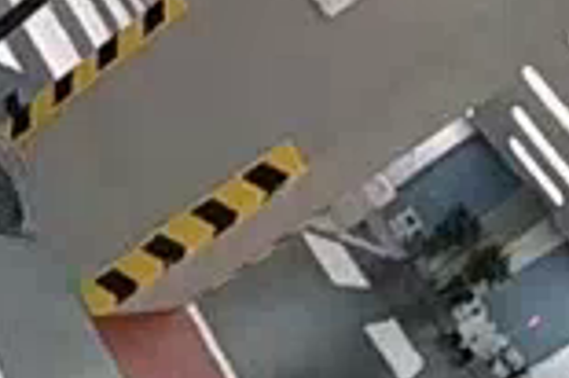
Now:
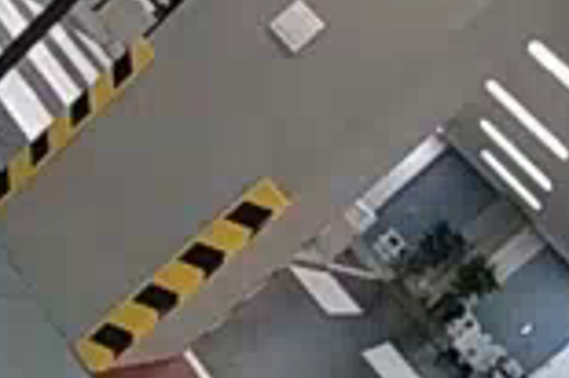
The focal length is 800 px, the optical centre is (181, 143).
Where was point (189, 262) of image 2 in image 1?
[200, 217]
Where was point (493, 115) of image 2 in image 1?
[526, 104]
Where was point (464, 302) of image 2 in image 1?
[473, 288]
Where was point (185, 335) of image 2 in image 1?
[189, 289]
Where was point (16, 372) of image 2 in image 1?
[17, 306]
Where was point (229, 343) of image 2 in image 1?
[232, 301]
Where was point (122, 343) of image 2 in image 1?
[126, 290]
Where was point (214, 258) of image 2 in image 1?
[226, 216]
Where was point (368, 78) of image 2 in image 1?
[402, 52]
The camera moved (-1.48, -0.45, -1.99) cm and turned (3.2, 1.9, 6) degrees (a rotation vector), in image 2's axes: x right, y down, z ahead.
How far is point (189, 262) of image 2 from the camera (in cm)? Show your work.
Match in image 1: (200, 217)
Lens distortion: small
Corrected for the turn = (200, 217) rotated by (-3.2, -1.9, -6) degrees = (184, 261)
Disparity in x = 184 − 189 = -5 px, too small to triangulate
Depth by eye ≈ 237.0 cm
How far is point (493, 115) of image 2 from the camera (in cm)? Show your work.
Match in image 1: (526, 104)
Lens distortion: small
Corrected for the turn = (526, 104) rotated by (-3.2, -1.9, -6) degrees = (491, 115)
Disparity in x = 491 − 493 = -2 px, too small to triangulate
Depth by eye ≈ 856.6 cm
